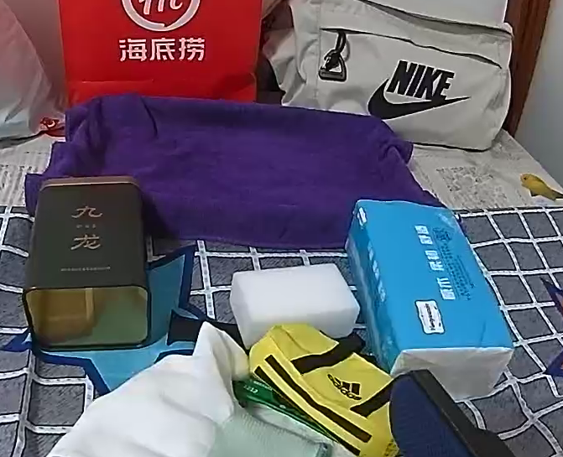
Operator: How much more distant than the spot at (461, 355) is the spot at (212, 4)? Answer in a sentence.
Robot: The depth of the spot at (212, 4) exceeds that of the spot at (461, 355) by 8.5 in.
